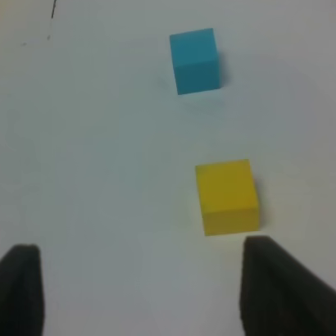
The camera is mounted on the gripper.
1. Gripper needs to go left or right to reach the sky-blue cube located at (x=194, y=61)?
Right, I think.
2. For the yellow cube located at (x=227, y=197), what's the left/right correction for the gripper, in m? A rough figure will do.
0.08 meters to the right, approximately.
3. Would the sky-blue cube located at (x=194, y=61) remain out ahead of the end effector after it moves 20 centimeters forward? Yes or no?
Yes.
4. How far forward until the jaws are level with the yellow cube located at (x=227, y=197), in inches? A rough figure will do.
It's 8 inches.
